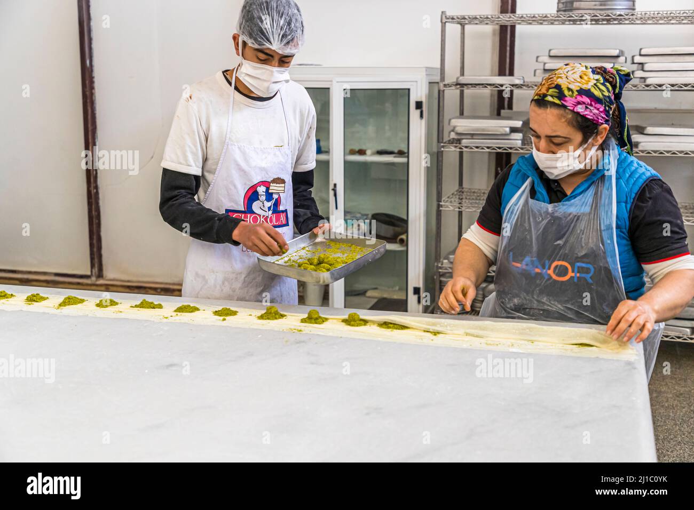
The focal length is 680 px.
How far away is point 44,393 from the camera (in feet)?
4.25

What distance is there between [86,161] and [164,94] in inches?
27.6

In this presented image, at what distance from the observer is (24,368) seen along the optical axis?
4.64 feet

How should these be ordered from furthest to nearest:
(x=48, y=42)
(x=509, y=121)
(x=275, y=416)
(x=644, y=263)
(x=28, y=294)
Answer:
(x=48, y=42)
(x=509, y=121)
(x=28, y=294)
(x=644, y=263)
(x=275, y=416)

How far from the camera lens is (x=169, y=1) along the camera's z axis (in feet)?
13.2

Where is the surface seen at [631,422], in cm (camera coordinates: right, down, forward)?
(48, 28, 115)

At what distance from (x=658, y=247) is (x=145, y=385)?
117 cm

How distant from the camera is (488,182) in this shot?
3.69 metres

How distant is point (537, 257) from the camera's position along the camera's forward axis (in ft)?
5.59

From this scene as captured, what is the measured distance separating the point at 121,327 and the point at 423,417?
32.8 inches

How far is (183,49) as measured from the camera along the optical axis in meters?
4.04

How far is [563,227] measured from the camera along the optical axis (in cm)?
167

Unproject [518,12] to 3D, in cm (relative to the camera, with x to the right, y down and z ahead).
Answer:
(87, -124, 346)

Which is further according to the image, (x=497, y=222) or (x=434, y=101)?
(x=434, y=101)

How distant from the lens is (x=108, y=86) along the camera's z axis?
165 inches

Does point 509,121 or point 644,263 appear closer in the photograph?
point 644,263

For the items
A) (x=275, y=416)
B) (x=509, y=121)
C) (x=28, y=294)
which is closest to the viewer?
(x=275, y=416)

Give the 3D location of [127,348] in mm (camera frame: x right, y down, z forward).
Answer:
(-491, 209, 1515)

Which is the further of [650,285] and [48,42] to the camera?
[48,42]

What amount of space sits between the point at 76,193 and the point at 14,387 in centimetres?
334

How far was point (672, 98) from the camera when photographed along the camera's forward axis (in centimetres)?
333

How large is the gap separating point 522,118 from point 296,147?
1788 millimetres

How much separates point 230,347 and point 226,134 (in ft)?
2.25
